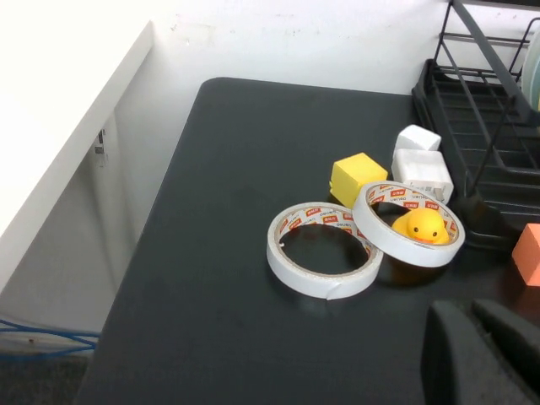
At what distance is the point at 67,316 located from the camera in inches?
38.35

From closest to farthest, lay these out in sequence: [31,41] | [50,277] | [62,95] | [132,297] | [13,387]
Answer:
[132,297], [62,95], [31,41], [50,277], [13,387]

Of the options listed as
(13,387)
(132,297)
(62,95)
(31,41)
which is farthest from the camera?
(13,387)

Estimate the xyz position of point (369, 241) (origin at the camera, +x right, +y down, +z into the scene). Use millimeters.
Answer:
(87, 27, 434)

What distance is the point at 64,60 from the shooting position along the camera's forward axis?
0.620 metres

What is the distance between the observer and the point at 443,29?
632 millimetres

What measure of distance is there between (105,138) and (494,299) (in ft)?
1.645

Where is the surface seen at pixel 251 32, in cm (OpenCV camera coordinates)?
(-1.9, -23.0, 66.2)

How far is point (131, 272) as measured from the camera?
0.405 metres

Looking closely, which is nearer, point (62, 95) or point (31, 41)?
point (62, 95)

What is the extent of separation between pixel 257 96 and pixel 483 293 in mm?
365

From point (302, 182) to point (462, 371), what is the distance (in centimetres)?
43.3

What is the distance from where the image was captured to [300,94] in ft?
2.160

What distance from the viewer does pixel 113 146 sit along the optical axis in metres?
0.701

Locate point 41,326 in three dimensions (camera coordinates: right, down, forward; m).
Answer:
(-0.436, 0.226, 0.997)

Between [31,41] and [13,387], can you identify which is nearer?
[31,41]

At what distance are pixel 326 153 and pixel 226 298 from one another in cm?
23.2

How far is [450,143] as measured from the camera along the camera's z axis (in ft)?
1.740

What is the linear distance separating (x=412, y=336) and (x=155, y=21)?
0.519 meters

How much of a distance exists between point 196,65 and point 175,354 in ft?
1.498

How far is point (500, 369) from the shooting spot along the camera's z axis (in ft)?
0.270

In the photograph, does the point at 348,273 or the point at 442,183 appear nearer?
the point at 348,273

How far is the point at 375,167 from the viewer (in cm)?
47.6
